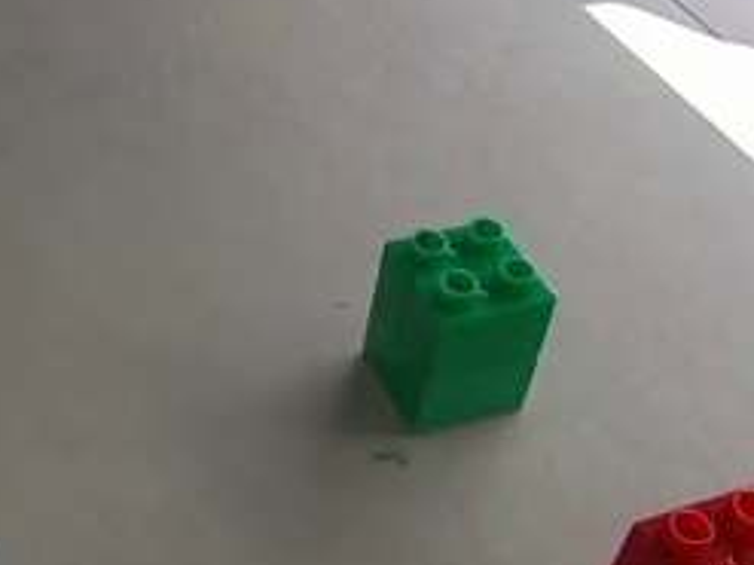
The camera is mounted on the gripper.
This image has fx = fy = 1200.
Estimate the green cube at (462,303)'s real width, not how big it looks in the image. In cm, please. 4.8 cm
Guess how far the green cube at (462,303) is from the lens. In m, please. 0.266 m
